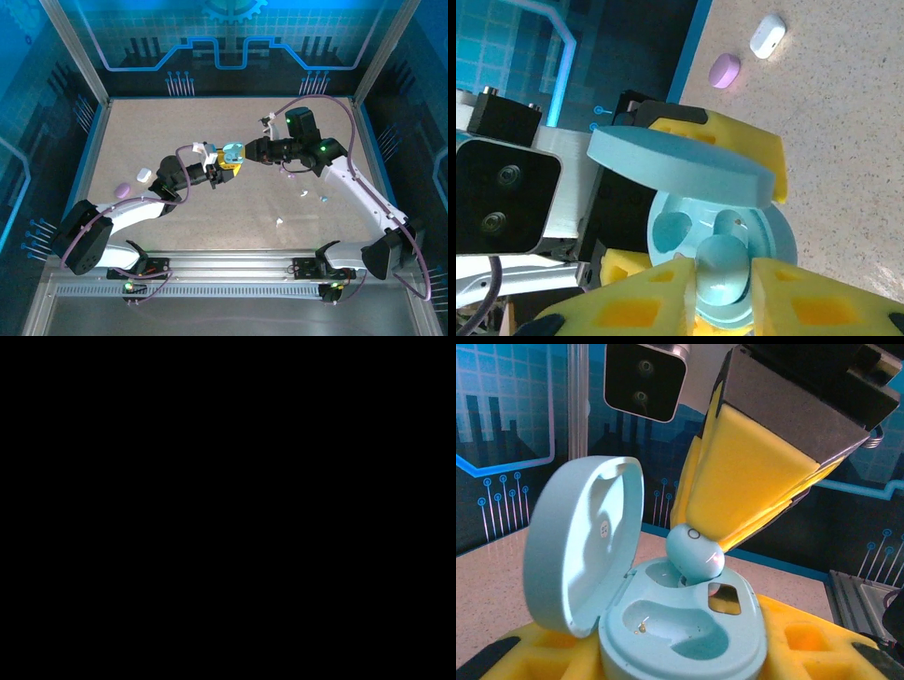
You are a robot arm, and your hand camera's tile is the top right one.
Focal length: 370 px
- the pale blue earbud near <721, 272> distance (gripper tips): 0.2 centimetres.
